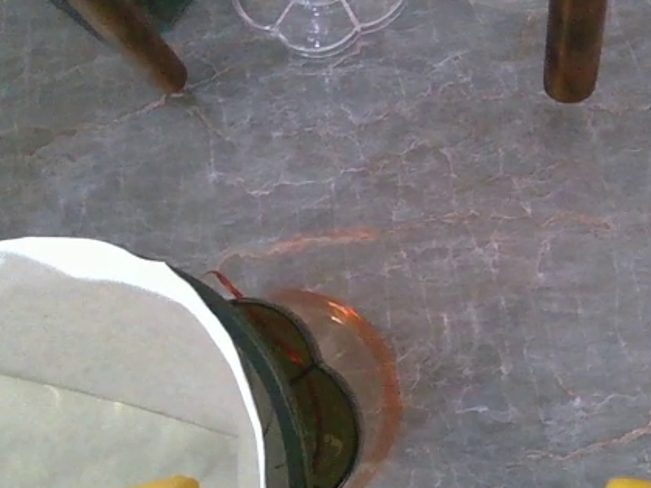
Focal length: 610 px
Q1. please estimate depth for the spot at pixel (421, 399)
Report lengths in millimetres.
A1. The camera is 278 mm from the spot at pixel (421, 399).

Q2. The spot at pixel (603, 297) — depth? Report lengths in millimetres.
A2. I'd say 264 mm.

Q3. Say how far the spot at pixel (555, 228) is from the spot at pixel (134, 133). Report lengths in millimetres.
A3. Close to 222 mm.

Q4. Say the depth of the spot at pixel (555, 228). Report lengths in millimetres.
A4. 274 mm or so.

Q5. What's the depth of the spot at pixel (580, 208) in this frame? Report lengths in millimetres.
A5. Depth: 272 mm.

